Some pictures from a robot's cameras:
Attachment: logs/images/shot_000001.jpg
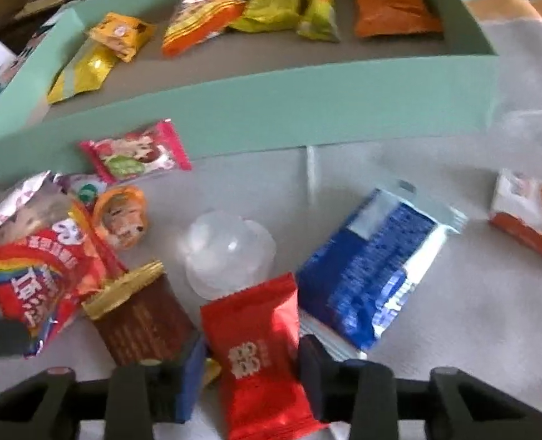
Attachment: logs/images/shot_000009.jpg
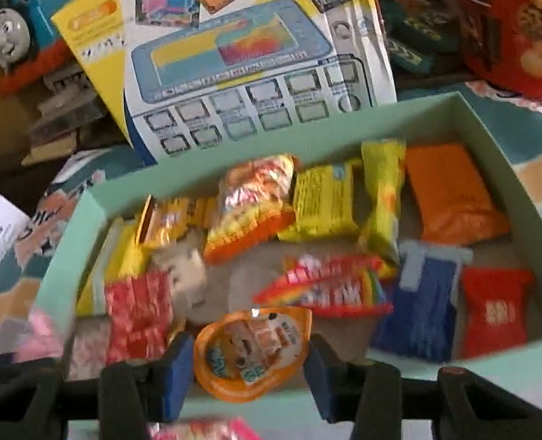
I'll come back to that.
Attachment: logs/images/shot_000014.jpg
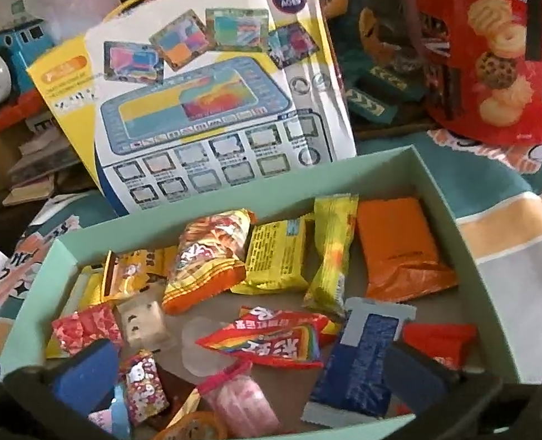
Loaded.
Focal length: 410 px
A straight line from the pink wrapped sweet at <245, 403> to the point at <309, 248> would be 154 millimeters long.
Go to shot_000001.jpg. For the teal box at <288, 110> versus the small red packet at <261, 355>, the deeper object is the teal box.
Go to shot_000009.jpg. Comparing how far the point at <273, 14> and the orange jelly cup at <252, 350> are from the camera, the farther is the point at <273, 14>.
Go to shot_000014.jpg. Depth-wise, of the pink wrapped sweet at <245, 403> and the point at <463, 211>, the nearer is the pink wrapped sweet at <245, 403>.
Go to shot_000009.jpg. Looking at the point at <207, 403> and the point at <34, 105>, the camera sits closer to the point at <207, 403>.
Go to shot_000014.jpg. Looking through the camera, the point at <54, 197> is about 628 millimeters away.
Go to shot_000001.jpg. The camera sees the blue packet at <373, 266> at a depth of 187 millimeters.
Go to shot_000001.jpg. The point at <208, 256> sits 222 millimeters from the camera.
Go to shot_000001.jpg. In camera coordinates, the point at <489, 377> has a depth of 154 millimeters.
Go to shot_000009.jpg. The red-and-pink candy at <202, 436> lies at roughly 210 millimeters from the camera.
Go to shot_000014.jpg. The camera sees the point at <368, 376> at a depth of 246 millimeters.
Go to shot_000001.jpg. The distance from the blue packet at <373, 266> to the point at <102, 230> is 159 millimeters.
